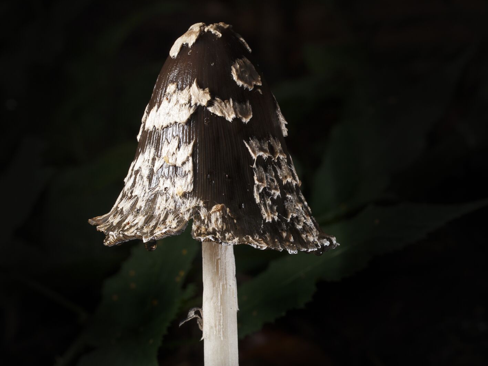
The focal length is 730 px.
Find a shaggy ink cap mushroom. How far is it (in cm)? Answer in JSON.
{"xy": [213, 154], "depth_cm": 16.4}
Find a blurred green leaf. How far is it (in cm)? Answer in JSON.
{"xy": [339, 261], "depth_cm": 20.6}
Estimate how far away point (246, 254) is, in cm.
24.6
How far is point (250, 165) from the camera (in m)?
0.166
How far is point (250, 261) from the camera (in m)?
0.251
